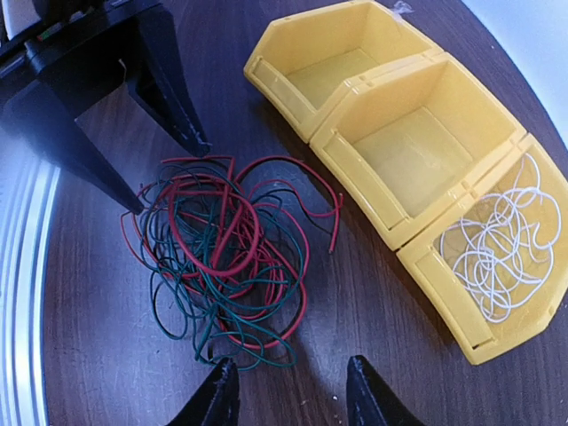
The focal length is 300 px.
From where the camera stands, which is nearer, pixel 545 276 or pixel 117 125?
pixel 545 276

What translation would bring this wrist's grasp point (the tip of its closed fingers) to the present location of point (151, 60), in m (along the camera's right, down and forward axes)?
(-0.064, -0.123, 0.024)

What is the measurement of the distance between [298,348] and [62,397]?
0.753 feet

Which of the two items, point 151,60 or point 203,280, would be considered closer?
point 151,60

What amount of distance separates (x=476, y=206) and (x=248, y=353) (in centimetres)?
25.9

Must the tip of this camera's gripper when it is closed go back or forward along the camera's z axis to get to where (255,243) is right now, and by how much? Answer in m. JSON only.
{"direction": "forward", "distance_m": 0.135}

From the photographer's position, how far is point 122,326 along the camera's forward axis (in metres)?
0.221

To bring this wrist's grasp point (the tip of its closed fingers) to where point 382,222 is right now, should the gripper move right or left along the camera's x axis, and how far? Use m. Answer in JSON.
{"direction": "right", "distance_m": 0.073}

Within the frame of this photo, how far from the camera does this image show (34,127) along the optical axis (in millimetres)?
83

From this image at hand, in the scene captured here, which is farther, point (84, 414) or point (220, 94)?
point (220, 94)

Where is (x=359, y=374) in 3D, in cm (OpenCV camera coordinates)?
(2.1, 4.8, 7.8)

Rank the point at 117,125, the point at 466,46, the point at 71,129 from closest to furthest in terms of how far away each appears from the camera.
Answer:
1. the point at 71,129
2. the point at 117,125
3. the point at 466,46

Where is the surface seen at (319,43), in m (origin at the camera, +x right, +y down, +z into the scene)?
(0.035, -0.193, 0.310)

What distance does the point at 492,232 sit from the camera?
260 millimetres

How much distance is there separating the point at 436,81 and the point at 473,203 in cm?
16.2

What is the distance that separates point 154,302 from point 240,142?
173 millimetres

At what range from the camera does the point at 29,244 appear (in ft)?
0.794

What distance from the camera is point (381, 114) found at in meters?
0.276

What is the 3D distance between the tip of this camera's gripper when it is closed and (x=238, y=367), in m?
0.146

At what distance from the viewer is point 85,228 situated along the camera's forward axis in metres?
0.253

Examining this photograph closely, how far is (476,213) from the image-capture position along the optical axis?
0.267m

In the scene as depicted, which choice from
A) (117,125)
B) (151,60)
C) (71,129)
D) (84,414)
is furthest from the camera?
(117,125)

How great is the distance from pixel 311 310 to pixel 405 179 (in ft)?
0.505

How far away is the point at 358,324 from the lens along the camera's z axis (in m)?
0.230

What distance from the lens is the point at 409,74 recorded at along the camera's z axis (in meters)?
0.237

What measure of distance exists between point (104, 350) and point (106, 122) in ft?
0.829

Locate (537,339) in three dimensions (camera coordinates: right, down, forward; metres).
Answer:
(0.260, 0.134, 0.219)
